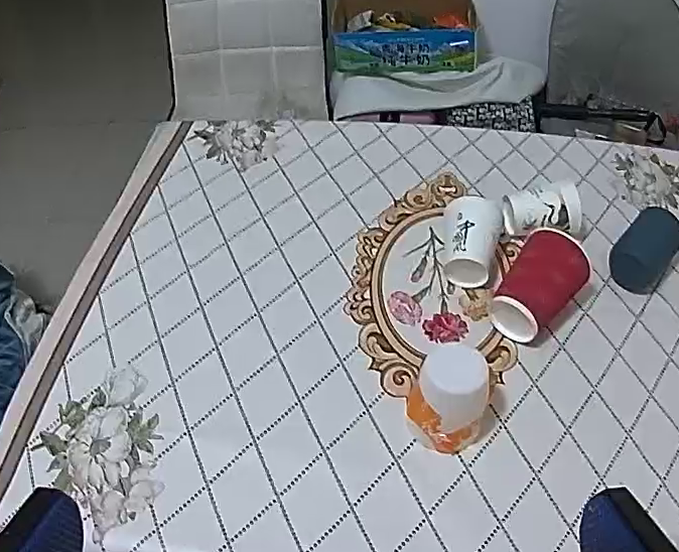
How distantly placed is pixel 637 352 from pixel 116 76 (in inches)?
107.30

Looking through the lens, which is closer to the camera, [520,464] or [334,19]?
[520,464]

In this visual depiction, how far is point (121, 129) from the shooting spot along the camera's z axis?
240.0 cm

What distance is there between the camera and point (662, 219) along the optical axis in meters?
0.723

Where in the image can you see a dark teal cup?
[646,249]

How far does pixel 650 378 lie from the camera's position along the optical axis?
0.640m

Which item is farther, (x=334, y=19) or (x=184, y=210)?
(x=334, y=19)

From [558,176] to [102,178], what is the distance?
1.776 meters

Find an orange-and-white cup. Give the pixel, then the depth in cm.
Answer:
[453,398], 53.3 cm

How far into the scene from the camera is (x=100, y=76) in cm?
275.7

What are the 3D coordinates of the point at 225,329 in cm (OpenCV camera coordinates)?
(-13.1, 6.1, 69.8)

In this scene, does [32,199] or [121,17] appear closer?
[32,199]

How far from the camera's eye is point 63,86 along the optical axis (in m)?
2.714

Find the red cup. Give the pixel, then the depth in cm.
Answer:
(540, 284), 65.1 cm

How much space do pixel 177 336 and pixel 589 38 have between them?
4.532ft

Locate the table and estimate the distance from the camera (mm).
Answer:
(223, 433), 603 mm

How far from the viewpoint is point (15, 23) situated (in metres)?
3.425

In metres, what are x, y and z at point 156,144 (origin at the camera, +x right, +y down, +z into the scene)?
(-0.297, -0.217, 0.967)

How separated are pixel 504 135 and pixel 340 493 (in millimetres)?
655

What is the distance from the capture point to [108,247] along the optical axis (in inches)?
31.34

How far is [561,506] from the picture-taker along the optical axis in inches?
21.23

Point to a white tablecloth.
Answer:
(283, 393)
